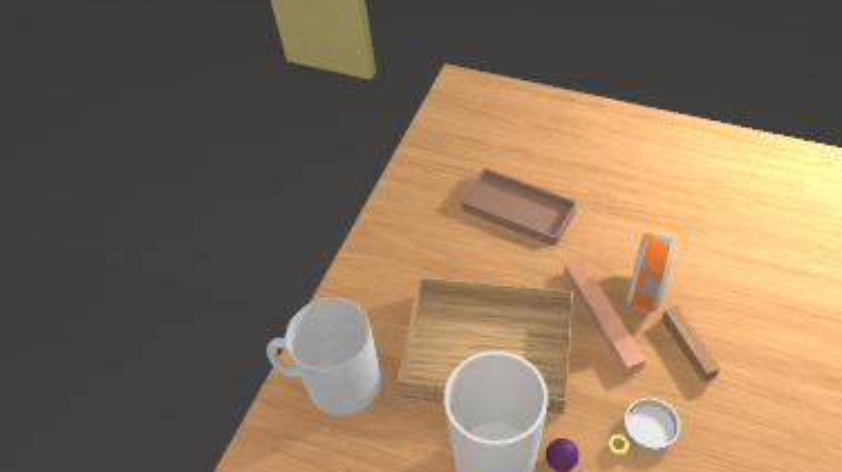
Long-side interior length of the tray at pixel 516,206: 12.6 cm
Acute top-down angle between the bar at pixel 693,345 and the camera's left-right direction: 70 deg
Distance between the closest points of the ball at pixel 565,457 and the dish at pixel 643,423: 5.6 cm
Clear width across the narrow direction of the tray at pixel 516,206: 6.0 cm
